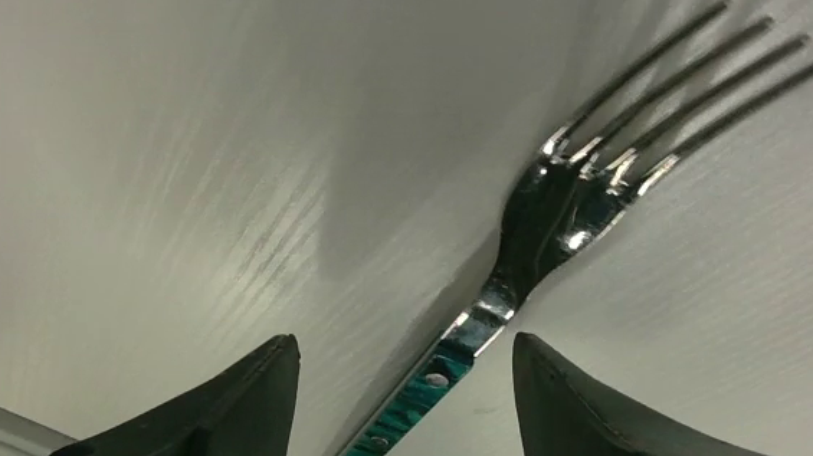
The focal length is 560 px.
1. is the fork at (551, 219) left of the jaws
no
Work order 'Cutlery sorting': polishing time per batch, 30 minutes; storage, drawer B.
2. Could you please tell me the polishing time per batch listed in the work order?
30 minutes
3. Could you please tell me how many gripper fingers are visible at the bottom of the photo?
Two gripper fingers are visible.
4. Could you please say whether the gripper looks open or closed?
The gripper looks open, with a clear gap between its fingers.
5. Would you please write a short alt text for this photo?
A metal fork with a green handle lies on a plain grey surface, seen from a gripper's camera.
6. How far forward must the end effector still travel before its fingertips draw level with the fork at (551, 219)? In cm, please. Leave out the unit.
1
